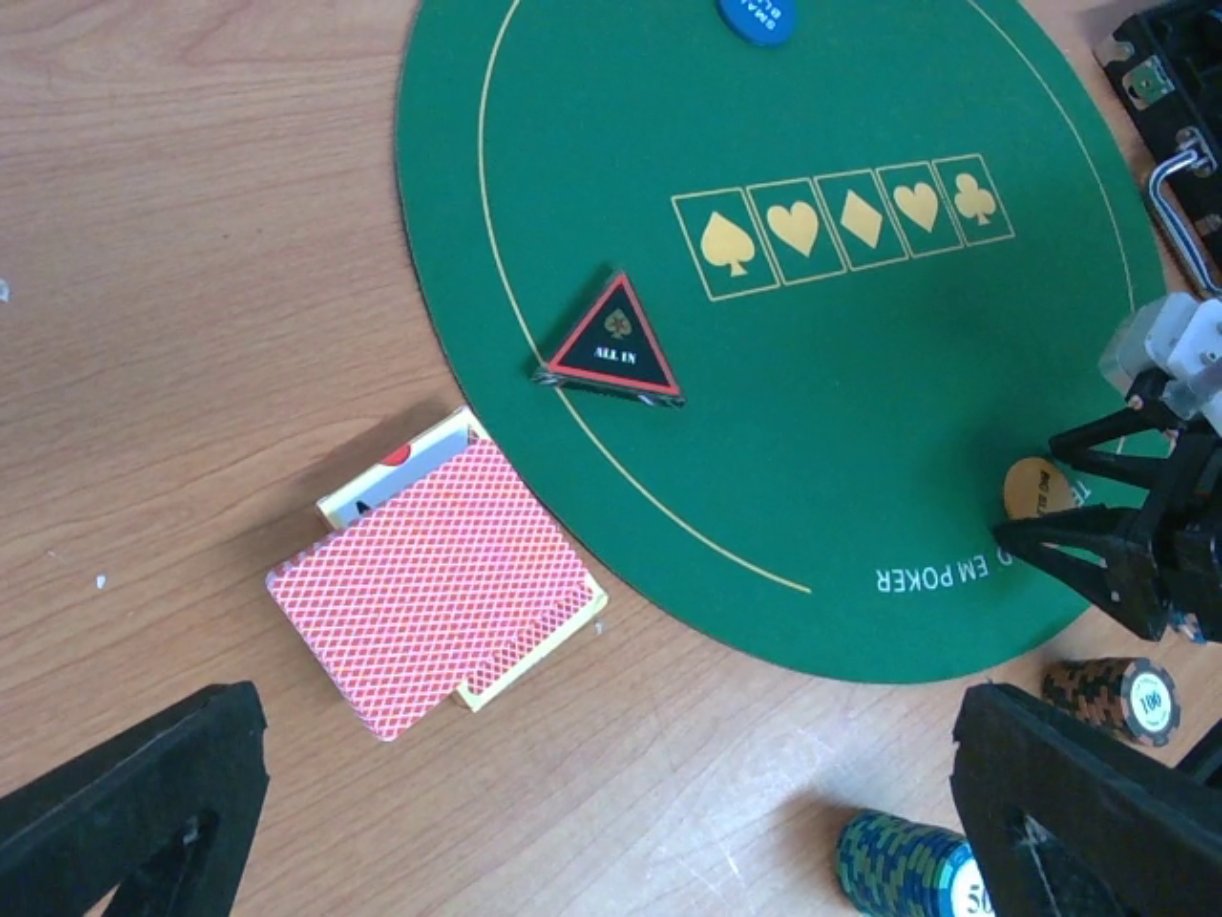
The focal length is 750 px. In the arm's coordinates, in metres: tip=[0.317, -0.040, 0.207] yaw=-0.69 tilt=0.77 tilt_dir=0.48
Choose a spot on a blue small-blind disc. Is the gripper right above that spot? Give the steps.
Blue small-blind disc: pixel (766, 33)
Spot straight below the gripper: (432, 689)
Gap right in the picture ~ 0.162 m
Gap up in the picture ~ 0.338 m
Picture right, in the arm's axes = (cos(yaw), sin(yaw)) = (cos(-0.69), sin(-0.69)) = (0.771, -0.637)
Picture up, in the arm's axes = (-sin(yaw), cos(yaw)) = (0.637, 0.771)
Move = gap right * picture right + gap up * picture up = 0.162 * (0.771, -0.637) + 0.338 * (0.637, 0.771) = (0.340, 0.157) m
Target = tip + move = (0.317, -0.040) + (0.340, 0.157) = (0.657, 0.117) m
Length of the move = sqrt(0.340**2 + 0.157**2) = 0.374 m
Lined up (within 0.02 m)? 0.374 >= 0.02, so no
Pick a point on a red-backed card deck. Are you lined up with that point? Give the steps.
Red-backed card deck: pixel (455, 583)
Spot straight below the gripper: (432, 689)
Gap right in the picture ~ 0.005 m
Gap up in the picture ~ 0.034 m
Picture right, in the arm's axes = (cos(yaw), sin(yaw)) = (cos(-0.69), sin(-0.69)) = (0.771, -0.637)
Picture up, in the arm's axes = (-sin(yaw), cos(yaw)) = (0.637, 0.771)
Move = gap right * picture right + gap up * picture up = 0.005 * (0.771, -0.637) + 0.034 * (0.637, 0.771) = (0.026, 0.023) m
Target = tip + move = (0.317, -0.040) + (0.026, 0.023) = (0.343, -0.017) m
Length of the move = sqrt(0.026**2 + 0.023**2) = 0.035 m
Lined up (within 0.02 m)? 0.035 >= 0.02, so no
